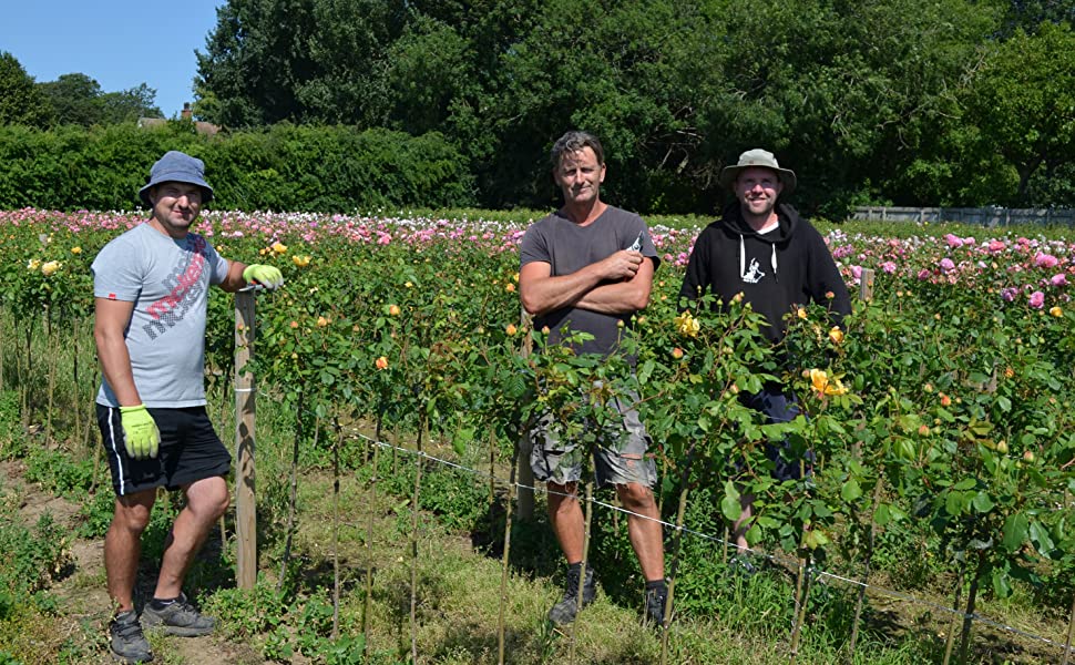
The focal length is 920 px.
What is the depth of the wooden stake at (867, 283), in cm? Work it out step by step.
Opposite edges: (868, 268), (864, 301)
Physical size ≈ 17.3 cm
Size in the image = √((868 − 864)² + (301 − 268)²) = 33 px
Distance from the camera = focal length × physical size ÷ size in the image = 920 × 17.3 ÷ 33 = 482.3 cm
